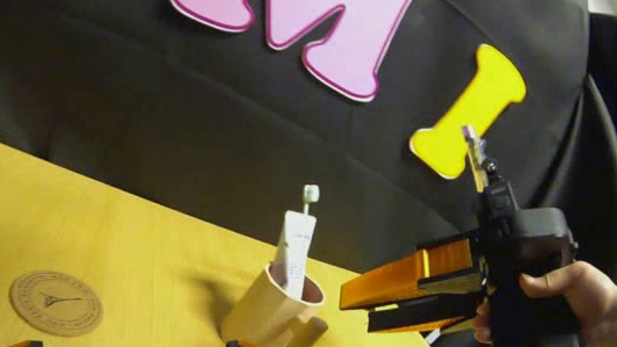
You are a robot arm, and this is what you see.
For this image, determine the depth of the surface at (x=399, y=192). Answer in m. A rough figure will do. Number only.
0.76
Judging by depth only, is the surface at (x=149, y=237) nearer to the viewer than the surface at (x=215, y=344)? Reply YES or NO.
NO
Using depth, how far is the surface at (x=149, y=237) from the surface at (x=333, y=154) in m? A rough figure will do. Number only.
0.35
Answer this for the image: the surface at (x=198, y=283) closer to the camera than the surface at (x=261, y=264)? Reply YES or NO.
YES
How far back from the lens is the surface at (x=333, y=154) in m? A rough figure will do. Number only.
0.66
